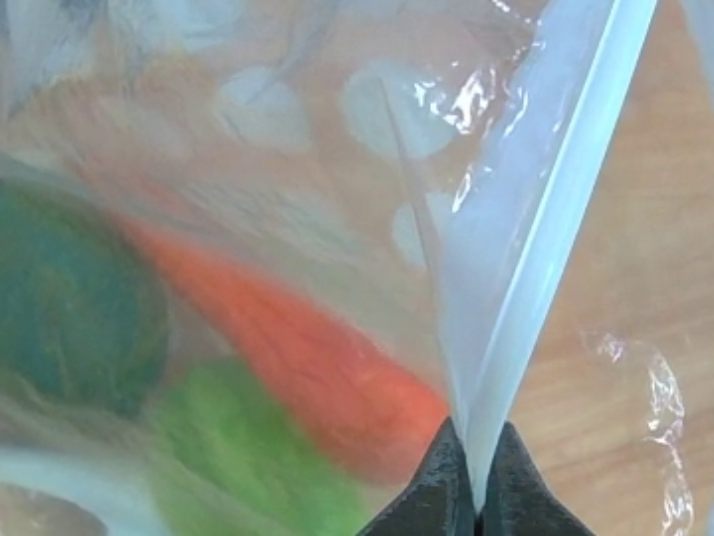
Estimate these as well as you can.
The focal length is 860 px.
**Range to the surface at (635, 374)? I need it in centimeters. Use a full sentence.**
Looking through the camera, the surface at (635, 374) is about 42.6 centimeters away.

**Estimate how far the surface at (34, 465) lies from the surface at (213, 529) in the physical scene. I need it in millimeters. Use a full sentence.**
The distance of the surface at (213, 529) from the surface at (34, 465) is about 65 millimeters.

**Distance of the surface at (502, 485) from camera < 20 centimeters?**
Yes

